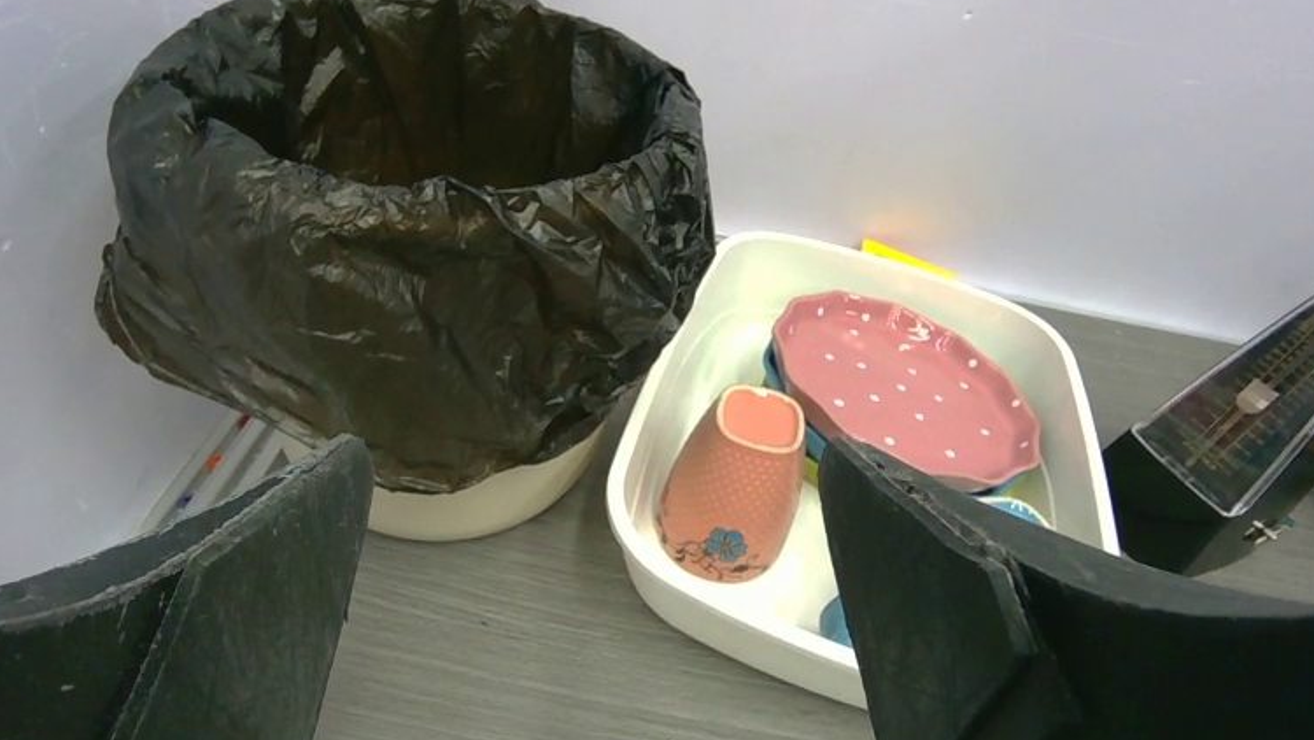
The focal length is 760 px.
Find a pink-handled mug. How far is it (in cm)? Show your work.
Position in the image: (727, 505)
Edges: (676, 460), (796, 505)
Apparent size = sqrt((796 - 676)^2 + (505 - 460)^2) = 128 px
Real size: about 7.1 cm
Distance = focal length * real size / apparent size = 760 * 7.1 / 128 = 42.2 cm
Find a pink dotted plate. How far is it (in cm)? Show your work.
Position in the image: (897, 386)
Edges: (772, 335), (1038, 440)
Apparent size = sqrt((1038 - 772)^2 + (440 - 335)^2) = 286 px
Real size: about 19.5 cm
Distance = focal length * real size / apparent size = 760 * 19.5 / 286 = 51.8 cm
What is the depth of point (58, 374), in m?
0.388
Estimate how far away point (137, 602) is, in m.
0.074
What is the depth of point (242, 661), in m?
0.094
